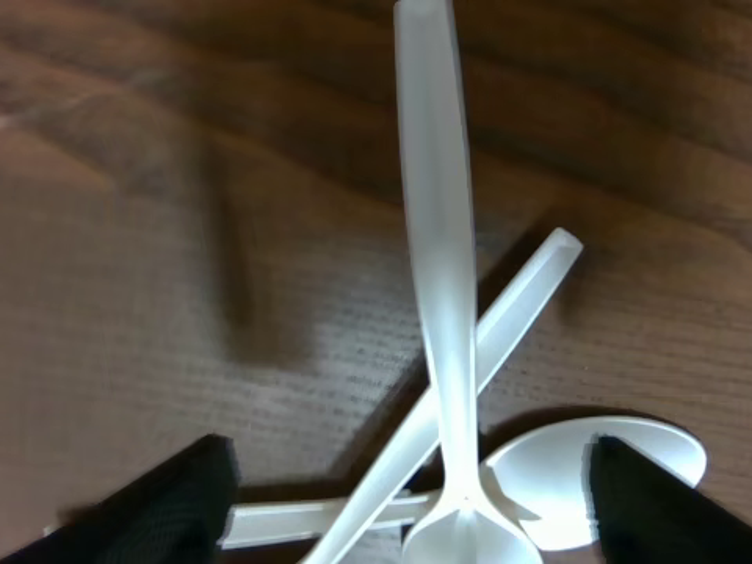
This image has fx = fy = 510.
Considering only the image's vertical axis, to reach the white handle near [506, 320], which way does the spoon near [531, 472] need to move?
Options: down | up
up
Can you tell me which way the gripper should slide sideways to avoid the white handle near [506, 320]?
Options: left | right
left
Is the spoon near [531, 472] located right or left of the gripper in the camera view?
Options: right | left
right
